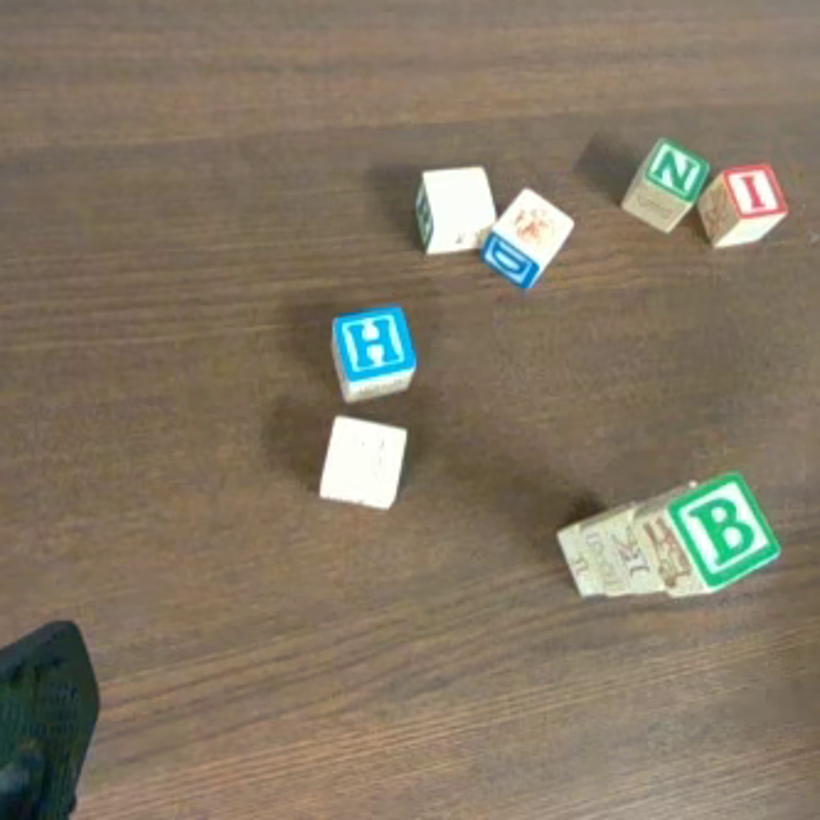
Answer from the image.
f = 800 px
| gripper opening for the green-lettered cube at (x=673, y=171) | 0.033m |
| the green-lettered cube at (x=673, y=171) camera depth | 0.409m |
